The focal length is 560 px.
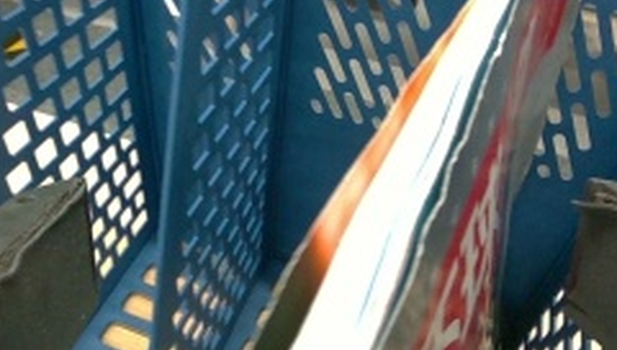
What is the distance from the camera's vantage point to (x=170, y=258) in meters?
0.208

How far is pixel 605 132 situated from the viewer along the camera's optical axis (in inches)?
9.64

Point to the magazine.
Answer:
[410, 284]

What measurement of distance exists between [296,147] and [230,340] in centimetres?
12.4

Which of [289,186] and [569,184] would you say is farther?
[289,186]

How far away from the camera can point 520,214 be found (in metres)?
0.287

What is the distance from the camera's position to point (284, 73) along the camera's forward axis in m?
0.275

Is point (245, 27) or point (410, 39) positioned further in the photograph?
point (410, 39)

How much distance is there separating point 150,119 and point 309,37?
4.64 inches

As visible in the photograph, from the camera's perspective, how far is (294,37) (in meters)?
0.264

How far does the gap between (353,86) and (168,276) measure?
5.02 inches

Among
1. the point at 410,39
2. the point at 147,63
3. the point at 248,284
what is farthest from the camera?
the point at 248,284

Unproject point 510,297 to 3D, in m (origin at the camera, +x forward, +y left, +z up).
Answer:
(0.325, -0.115, -0.070)

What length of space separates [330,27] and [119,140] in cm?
13.3

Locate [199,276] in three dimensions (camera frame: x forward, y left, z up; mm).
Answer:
(256, 51, -47)

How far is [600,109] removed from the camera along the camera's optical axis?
9.42 inches

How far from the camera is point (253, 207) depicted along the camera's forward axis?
305 mm

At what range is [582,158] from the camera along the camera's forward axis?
256 millimetres
